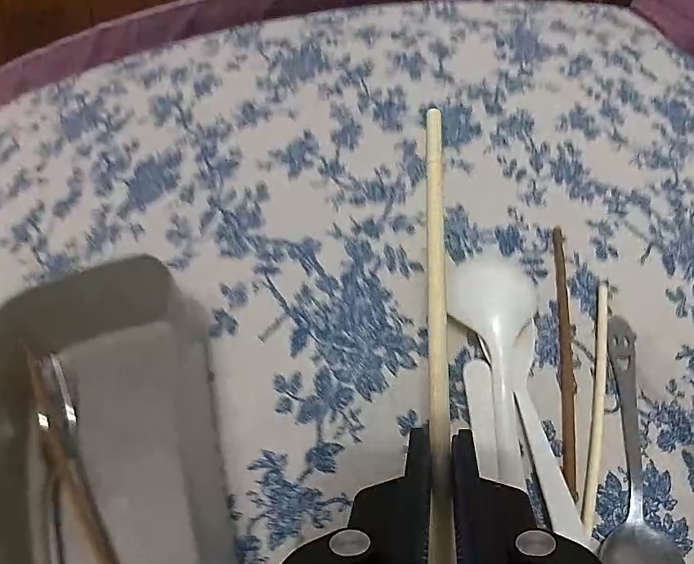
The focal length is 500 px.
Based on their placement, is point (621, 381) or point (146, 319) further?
point (146, 319)

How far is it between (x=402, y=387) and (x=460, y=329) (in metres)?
0.045

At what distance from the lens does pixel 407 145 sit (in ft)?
1.173

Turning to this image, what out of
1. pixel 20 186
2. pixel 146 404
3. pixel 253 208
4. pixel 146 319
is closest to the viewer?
pixel 146 404

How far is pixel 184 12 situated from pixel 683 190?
975 millimetres

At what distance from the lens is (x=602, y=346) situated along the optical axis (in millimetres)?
235

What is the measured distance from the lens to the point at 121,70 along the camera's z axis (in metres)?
0.507

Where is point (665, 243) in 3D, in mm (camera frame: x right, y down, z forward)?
(207, -29, 283)

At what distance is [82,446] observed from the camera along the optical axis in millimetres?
229

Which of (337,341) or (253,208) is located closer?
(337,341)

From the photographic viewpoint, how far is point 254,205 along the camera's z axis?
330 mm

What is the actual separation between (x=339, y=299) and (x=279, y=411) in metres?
0.071

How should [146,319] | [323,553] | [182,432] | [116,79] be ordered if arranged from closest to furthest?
[323,553]
[182,432]
[146,319]
[116,79]

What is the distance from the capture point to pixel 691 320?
24.5 centimetres

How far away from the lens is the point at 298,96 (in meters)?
0.416

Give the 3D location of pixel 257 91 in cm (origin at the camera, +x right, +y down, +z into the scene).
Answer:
(-8.6, -17.2, 42.9)

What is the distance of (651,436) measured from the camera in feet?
0.675

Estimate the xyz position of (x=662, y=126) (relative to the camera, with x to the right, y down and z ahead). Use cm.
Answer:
(27.3, -14.7, 36.9)

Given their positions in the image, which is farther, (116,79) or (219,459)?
(116,79)

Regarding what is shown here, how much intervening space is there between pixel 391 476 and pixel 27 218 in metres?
0.353

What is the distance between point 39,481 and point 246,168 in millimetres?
247

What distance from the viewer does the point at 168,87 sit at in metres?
0.459

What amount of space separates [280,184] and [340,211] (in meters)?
0.052
